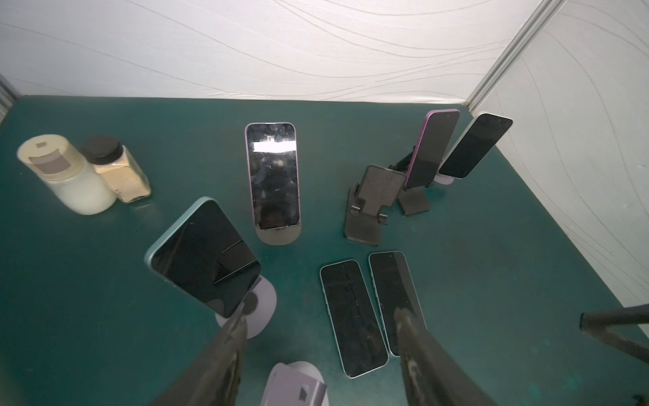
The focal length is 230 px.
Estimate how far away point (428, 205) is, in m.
0.494
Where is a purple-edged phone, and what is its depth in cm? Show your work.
Location: (440, 121)
Opposite edges: (414, 187), (445, 109)
Span in pixels = sqrt((445 - 414)^2 + (187 - 109)^2) = 84 px
Real span ≈ 14.6 cm
Depth = focal length * real span / span in pixels = 230 * 14.6 / 84 = 40.0 cm
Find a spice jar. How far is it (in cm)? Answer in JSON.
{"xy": [111, 159], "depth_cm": 31.6}
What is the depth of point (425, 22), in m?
0.536
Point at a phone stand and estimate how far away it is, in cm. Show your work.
Location: (375, 193)
Opposite edges: (354, 240), (384, 167)
Span in pixels = sqrt((384 - 354)^2 + (240 - 167)^2) = 79 px
Real span ≈ 13.9 cm
Depth = focal length * real span / span in pixels = 230 * 13.9 / 79 = 40.5 cm
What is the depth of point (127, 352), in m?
0.287
